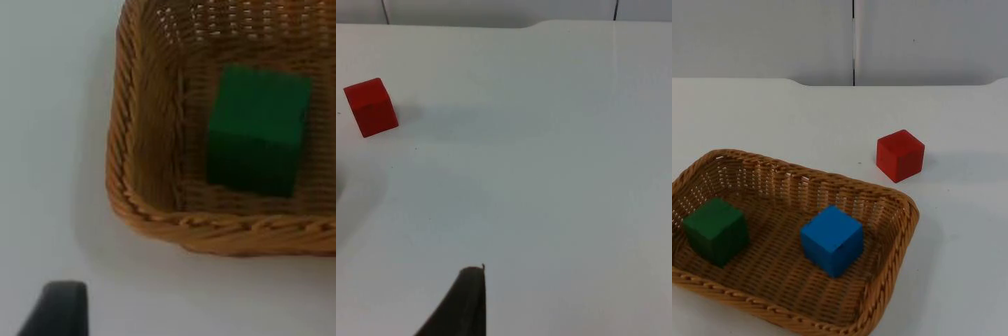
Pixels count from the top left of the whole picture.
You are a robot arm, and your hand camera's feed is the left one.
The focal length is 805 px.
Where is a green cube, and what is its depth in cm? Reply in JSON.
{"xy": [258, 127], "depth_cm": 41.9}
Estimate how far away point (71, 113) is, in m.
0.518
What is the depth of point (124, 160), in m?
0.413
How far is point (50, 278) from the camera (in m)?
0.444
